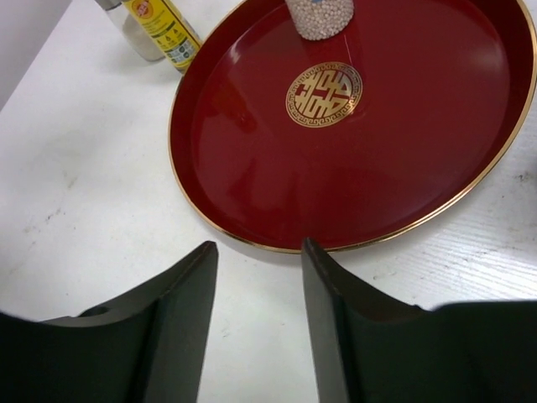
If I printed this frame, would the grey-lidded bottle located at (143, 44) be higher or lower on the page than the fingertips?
higher
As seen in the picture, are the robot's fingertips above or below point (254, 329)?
above
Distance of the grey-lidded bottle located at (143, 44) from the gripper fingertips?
36.3 centimeters
